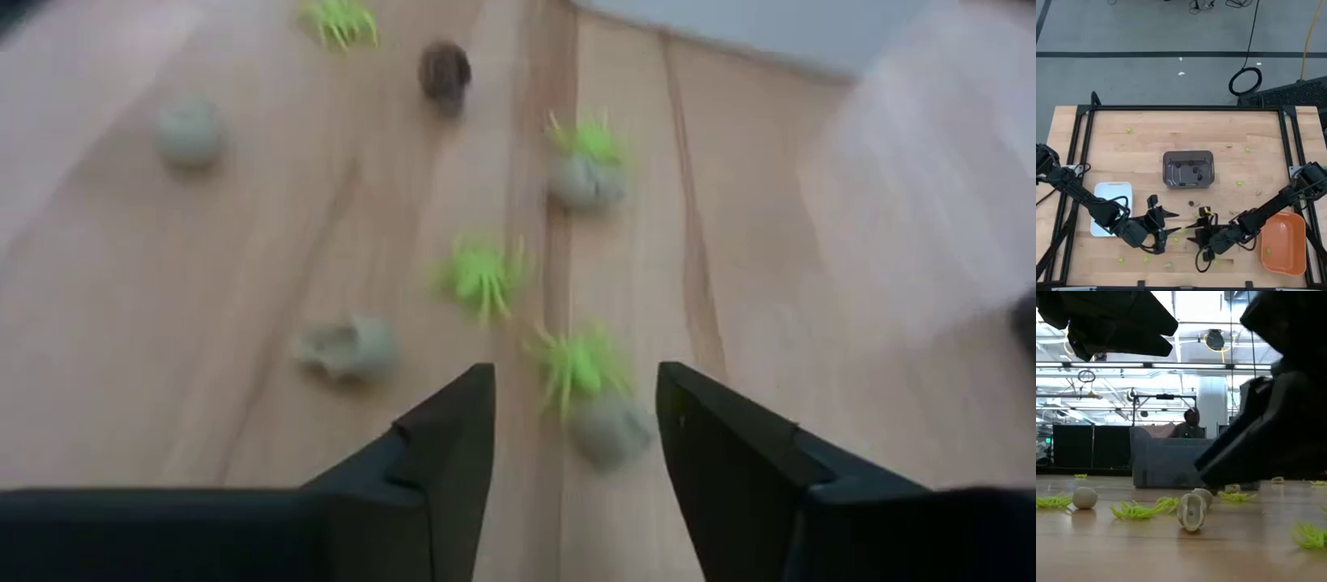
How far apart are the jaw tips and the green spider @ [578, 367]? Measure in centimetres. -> 3.2
